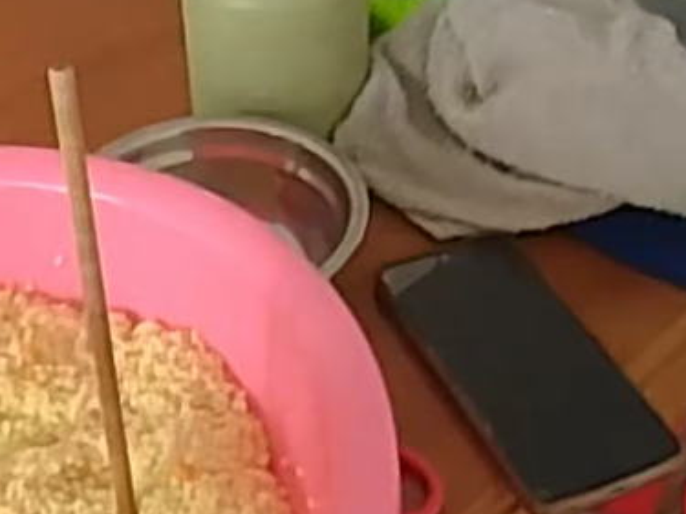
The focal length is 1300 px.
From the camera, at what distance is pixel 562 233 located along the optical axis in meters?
0.679

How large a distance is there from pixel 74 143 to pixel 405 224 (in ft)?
1.002

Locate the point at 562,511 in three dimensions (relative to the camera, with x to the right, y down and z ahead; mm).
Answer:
(92, 106, 552)

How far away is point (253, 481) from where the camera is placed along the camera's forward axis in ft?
1.626

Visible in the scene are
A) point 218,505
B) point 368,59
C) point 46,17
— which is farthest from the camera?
point 46,17

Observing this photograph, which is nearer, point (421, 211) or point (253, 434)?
point (253, 434)

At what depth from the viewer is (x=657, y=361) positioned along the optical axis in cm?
63.8

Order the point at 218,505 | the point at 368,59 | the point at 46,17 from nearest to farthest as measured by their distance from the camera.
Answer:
the point at 218,505 < the point at 368,59 < the point at 46,17

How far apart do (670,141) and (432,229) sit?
0.432 ft

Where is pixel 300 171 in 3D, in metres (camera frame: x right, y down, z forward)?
(-0.021, -0.043, 0.645)

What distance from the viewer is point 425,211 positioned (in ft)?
2.295

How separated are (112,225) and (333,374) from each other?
5.94 inches

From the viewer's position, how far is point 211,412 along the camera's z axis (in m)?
0.530

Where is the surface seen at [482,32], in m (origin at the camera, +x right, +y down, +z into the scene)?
(0.074, -0.120, 0.686)

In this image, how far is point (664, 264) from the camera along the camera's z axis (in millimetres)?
666

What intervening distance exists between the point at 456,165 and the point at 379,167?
0.144ft

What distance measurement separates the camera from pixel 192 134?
2.155 ft

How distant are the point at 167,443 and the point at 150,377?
0.045 m

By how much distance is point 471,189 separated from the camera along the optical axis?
69.3cm

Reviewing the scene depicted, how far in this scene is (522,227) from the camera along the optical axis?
2.232 ft

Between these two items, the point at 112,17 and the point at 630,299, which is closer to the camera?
the point at 630,299

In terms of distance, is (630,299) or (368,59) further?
(368,59)

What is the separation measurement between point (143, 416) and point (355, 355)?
0.331 ft
